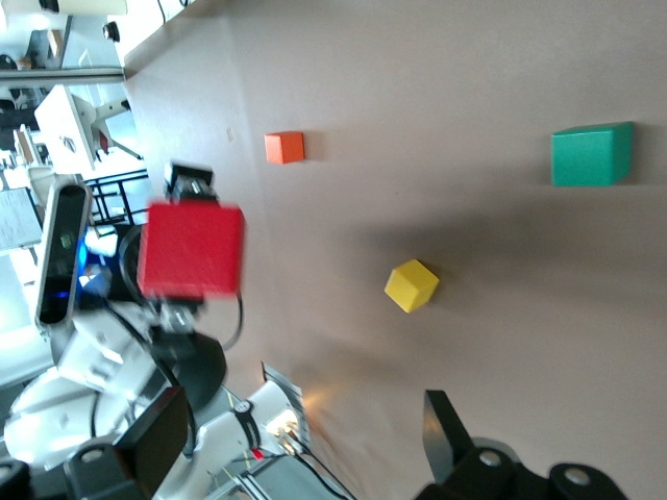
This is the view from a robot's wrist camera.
closer to camera: the spot at pixel (584,276) or the spot at pixel (255,157)?
spot at pixel (584,276)

Work out whether the spot at pixel (624,93) or the spot at pixel (574,380) is the more distant one.
spot at pixel (574,380)

what is distance of the spot at pixel (306,179) to the camera
Give it in m. Leave out the unit.
0.752

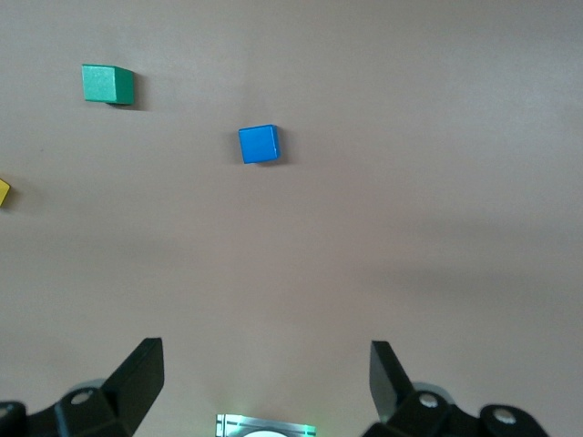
Work out whether the spot at pixel (452,242) or the spot at pixel (232,373) is the more distant one.
spot at pixel (232,373)

what is distance of the spot at pixel (538,163) to the camera
Give it in m. Leave out the unit.
0.531

